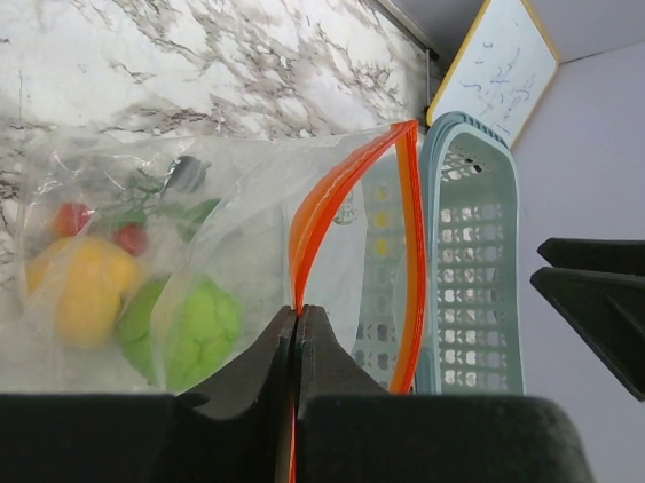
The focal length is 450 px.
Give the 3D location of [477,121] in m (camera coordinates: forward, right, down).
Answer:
(0.372, 0.127, -0.098)

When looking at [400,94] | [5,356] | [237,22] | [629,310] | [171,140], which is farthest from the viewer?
[400,94]

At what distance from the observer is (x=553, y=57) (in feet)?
2.56

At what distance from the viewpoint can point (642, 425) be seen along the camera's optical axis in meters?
0.67

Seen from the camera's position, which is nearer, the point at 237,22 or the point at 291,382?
the point at 291,382

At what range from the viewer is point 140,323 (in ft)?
0.81

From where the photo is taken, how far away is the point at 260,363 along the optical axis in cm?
9.2

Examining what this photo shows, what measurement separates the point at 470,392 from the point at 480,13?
0.48 meters

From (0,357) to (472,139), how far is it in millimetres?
364

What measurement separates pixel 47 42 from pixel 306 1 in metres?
0.29

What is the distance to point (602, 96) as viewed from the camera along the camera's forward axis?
30.19 inches

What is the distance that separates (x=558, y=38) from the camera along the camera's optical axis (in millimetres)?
743

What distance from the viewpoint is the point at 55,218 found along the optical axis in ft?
0.93

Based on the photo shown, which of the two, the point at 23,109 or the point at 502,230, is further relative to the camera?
the point at 502,230

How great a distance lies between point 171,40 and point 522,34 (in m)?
0.55

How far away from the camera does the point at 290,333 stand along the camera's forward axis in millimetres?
115

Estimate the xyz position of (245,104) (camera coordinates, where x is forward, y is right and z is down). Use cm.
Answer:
(41.3, -7.0, -12.4)
